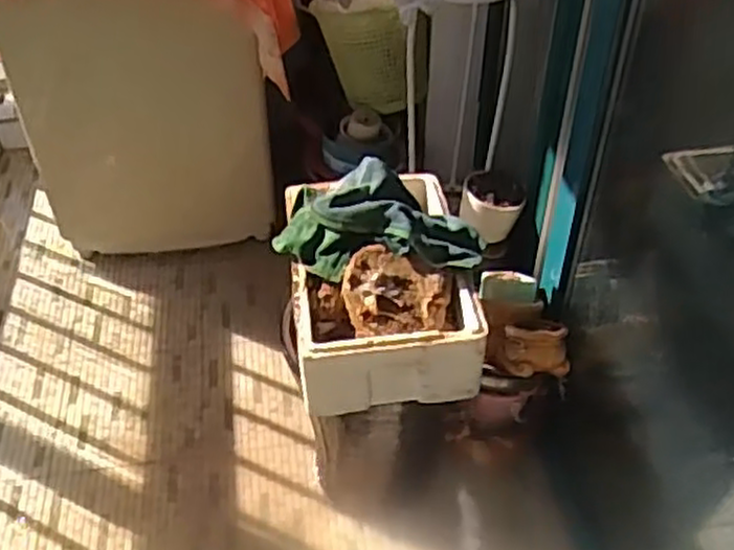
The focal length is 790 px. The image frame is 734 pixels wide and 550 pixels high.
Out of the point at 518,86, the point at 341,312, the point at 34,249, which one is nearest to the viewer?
the point at 341,312

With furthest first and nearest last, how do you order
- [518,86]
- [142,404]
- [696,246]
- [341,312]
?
[142,404], [518,86], [696,246], [341,312]

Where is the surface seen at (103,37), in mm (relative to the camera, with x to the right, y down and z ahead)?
(-558, -504, 1666)

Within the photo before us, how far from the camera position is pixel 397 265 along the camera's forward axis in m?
1.161

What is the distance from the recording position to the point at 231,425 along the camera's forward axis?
65.14 inches

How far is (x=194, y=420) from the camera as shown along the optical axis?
5.421 ft

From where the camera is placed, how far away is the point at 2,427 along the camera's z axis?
164.2cm

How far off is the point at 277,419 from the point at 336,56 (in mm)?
791

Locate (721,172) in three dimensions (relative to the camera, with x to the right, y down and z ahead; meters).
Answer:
(0.627, -0.182, 1.382)

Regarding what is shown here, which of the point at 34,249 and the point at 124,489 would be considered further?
the point at 34,249

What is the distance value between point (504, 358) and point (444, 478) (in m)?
0.293

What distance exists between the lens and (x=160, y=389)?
1.672 m

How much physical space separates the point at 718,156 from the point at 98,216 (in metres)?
1.400

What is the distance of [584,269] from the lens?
4.560 feet

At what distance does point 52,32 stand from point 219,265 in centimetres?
63.7

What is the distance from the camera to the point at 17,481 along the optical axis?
1538 millimetres

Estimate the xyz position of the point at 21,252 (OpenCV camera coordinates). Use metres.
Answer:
(-0.912, -0.059, 2.082)

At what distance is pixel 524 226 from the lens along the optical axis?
153.0 centimetres

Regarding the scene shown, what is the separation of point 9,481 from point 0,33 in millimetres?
905

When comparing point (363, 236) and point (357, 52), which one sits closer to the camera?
point (363, 236)

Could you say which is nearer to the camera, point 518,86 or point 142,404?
point 518,86

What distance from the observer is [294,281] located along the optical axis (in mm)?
1190

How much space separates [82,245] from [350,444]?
0.980 meters
